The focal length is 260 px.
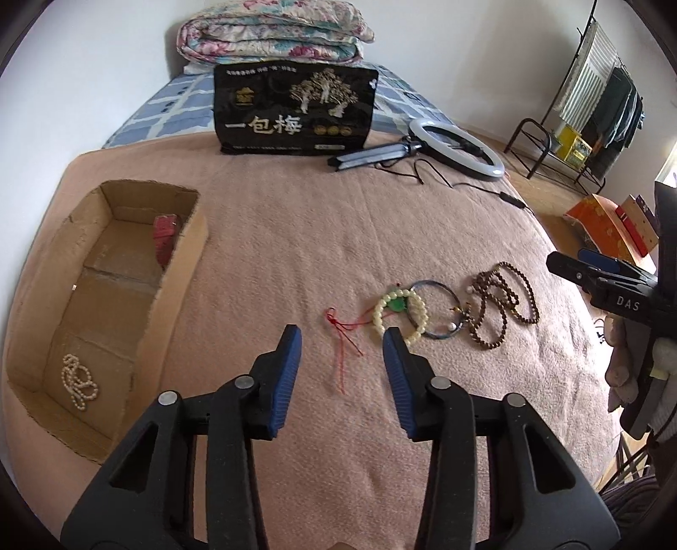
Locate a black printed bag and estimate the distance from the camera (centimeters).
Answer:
[293, 108], 32.5 centimeters

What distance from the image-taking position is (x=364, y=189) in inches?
14.44

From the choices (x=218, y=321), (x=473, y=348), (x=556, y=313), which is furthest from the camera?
(x=556, y=313)

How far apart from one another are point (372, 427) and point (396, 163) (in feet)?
1.340

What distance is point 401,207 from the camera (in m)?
0.360

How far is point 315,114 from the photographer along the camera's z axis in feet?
1.100

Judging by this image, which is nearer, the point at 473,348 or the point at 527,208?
the point at 473,348

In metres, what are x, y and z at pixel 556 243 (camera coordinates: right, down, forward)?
(1.160, -0.126, 1.036)

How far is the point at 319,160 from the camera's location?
1.281ft

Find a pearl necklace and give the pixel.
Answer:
[78,381]

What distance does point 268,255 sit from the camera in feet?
0.886

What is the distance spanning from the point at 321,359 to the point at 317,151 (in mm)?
316

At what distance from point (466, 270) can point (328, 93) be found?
1.018 feet

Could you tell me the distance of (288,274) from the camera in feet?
0.854

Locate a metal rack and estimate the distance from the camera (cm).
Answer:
(541, 156), 126.5 cm

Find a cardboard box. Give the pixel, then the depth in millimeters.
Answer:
(177,270), 191 millimeters

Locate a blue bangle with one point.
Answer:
(440, 310)

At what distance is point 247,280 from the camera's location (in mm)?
248

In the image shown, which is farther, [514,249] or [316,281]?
[514,249]

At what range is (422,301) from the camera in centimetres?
26.6

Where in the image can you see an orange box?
(609, 224)

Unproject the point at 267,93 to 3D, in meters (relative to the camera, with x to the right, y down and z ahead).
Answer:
(-0.101, -0.245, 0.300)

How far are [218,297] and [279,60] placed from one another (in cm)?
31.1
